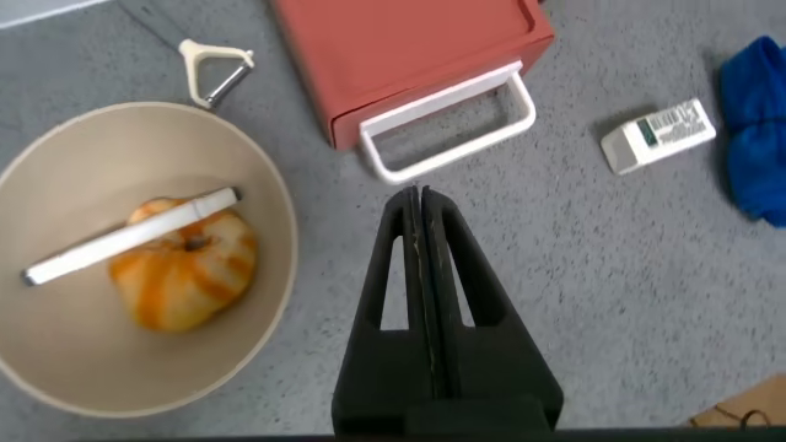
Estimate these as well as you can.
Is the handle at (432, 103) narrow enough to fit in the gripper, which opens to 0.092 meters? Return a boolean. True
Which way, left or right, should the handle be dragged across the image to reach the bowl at (135, 152)? Left
